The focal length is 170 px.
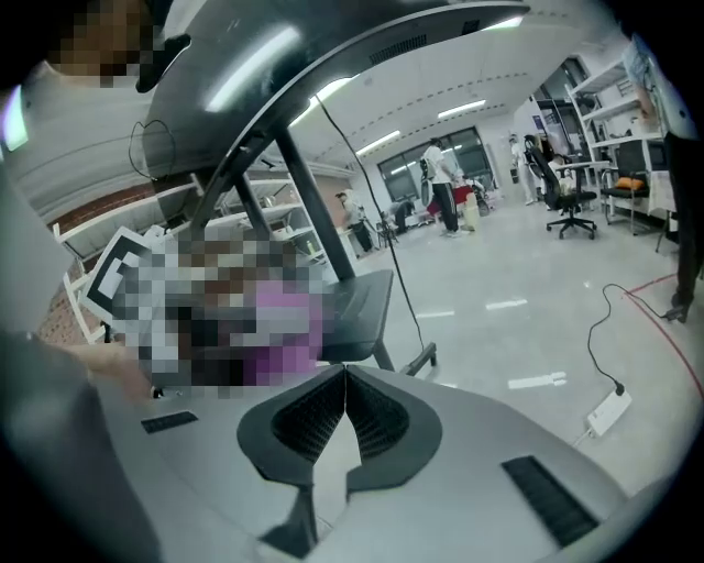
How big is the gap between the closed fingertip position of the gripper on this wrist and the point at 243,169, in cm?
50.1

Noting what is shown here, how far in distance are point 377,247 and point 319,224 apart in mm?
4162

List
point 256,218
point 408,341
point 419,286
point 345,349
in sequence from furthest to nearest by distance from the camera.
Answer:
point 419,286, point 408,341, point 256,218, point 345,349

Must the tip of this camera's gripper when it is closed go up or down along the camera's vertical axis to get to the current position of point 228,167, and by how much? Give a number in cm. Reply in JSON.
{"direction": "up", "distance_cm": 32.0}

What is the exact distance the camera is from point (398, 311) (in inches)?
54.46

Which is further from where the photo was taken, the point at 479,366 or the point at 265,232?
the point at 479,366

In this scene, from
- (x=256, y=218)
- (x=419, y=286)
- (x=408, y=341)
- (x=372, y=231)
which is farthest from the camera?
(x=372, y=231)

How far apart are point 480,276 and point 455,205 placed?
191.9cm

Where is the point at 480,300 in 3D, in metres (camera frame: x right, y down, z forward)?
(0.969, 0.129, 1.033)

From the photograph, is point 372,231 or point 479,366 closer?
point 479,366

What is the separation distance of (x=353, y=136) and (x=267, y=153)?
2.507m

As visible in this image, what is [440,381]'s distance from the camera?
2.180ft

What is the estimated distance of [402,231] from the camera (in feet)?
17.301

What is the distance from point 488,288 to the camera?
109.7cm

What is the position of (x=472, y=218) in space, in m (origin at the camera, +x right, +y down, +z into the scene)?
(2.229, -1.167, 2.469)

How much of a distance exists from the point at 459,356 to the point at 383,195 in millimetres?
5971

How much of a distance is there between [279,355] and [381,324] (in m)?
0.134

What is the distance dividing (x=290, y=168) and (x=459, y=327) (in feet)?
3.802

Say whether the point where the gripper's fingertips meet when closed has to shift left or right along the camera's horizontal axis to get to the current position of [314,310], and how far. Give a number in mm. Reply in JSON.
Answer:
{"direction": "left", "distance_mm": 29}

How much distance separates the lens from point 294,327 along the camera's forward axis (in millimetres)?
145

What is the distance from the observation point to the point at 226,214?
2039mm

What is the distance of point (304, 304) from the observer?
16.7 centimetres

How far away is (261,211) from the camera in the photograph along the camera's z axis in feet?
1.530

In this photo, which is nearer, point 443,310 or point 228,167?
point 228,167

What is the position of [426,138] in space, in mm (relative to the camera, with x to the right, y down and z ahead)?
(2663, -4969, 4298)

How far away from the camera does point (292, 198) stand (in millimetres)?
2524

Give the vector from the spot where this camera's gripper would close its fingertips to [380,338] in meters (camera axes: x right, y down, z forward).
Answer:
(0.046, 0.014, 0.088)
